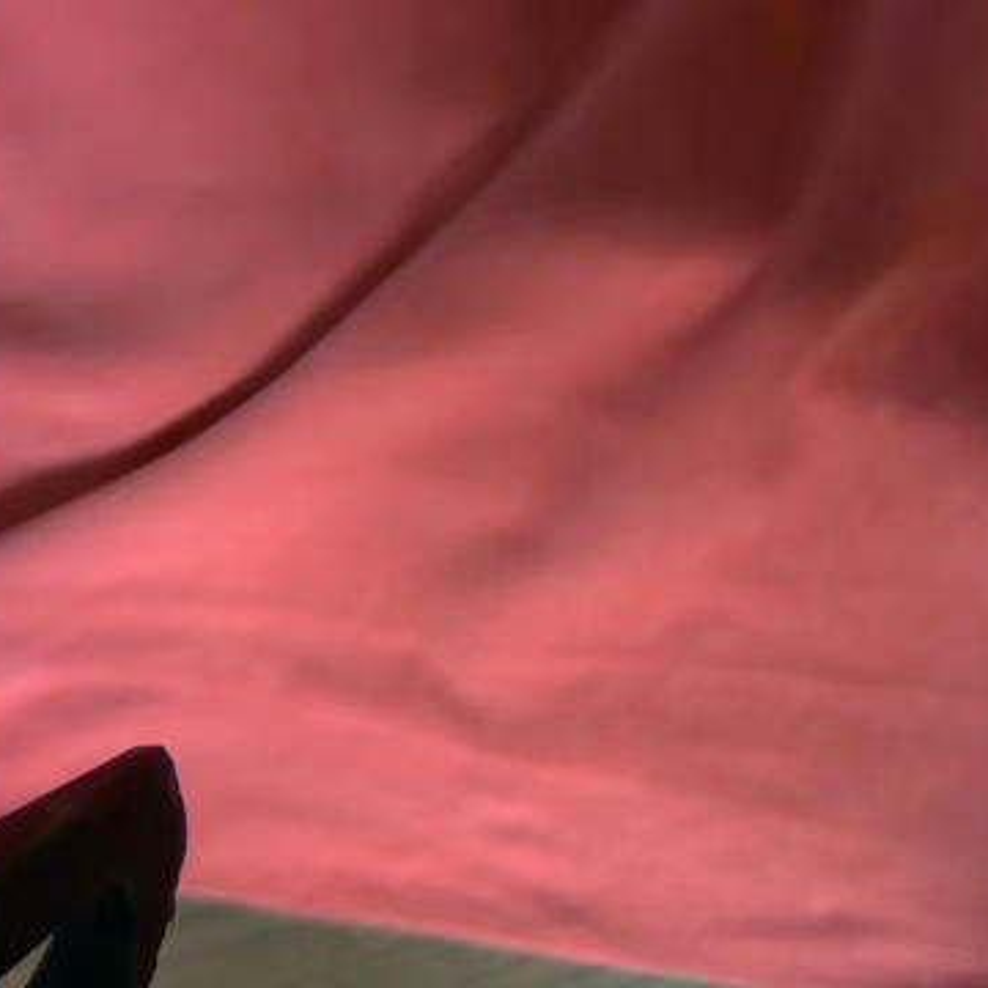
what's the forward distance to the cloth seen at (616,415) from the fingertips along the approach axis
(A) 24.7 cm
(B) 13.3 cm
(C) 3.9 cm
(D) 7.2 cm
(D)
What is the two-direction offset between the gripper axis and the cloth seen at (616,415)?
right: 0.0 cm, then up: 1.9 cm
